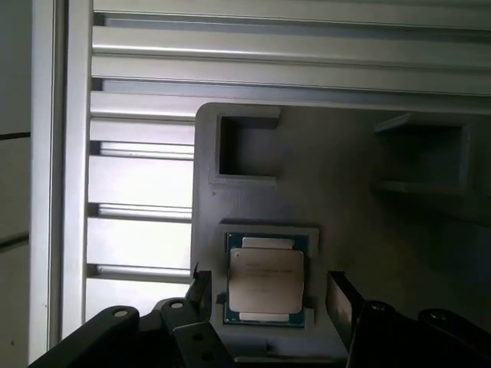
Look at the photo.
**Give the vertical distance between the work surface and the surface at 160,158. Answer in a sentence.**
The surface at 160,158 is 0.0cm above the work surface.

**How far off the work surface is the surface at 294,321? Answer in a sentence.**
The surface at 294,321 is 1.8cm above the work surface.

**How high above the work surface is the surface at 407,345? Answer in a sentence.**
Measured up from the work surface, the surface at 407,345 is at 9.2cm.

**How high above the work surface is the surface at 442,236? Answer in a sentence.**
The surface at 442,236 is 1.7cm above the work surface.

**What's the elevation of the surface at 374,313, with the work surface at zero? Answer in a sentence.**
Relative to the work surface, the height of the surface at 374,313 is 8.6cm.

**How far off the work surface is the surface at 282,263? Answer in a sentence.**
The surface at 282,263 is 2.2cm above the work surface.

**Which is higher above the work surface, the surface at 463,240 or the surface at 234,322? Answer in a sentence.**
The one that's higher is the surface at 463,240.

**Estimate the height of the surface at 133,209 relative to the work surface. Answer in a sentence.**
Measured up from the work surface, the surface at 133,209 is at 0.0cm.

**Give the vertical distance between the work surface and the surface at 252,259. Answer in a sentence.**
Measured up from the work surface, the surface at 252,259 is at 2.2cm.

